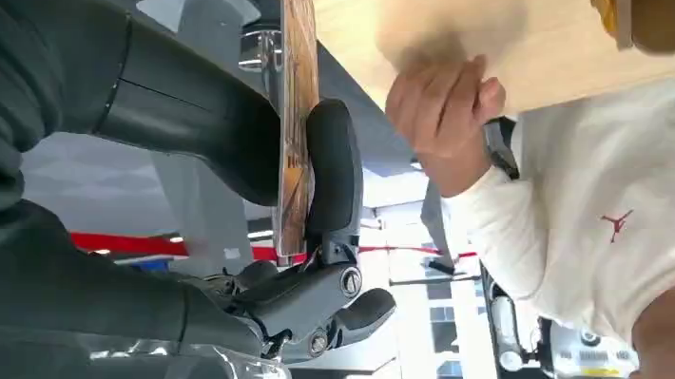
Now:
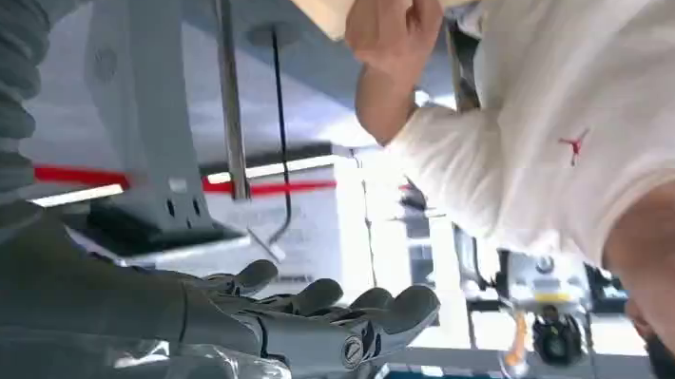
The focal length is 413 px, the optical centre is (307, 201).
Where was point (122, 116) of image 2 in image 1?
[182, 189]
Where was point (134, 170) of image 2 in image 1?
[193, 240]
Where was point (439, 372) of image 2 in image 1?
out of view
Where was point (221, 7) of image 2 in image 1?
[271, 85]
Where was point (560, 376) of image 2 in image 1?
out of view
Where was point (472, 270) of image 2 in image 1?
[511, 340]
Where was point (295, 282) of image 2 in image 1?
hidden
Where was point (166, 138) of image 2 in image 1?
[222, 209]
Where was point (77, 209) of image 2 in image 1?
hidden
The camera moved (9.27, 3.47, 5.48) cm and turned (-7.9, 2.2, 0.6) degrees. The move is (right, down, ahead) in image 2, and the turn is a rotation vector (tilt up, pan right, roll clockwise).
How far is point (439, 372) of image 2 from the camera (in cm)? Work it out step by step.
Same point in image 1: out of view, so can't triangulate
Depth by eye ≈ 389.4 cm
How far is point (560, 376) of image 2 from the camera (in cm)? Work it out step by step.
Same point in image 1: out of view, so can't triangulate
Depth by eye ≈ 356.9 cm
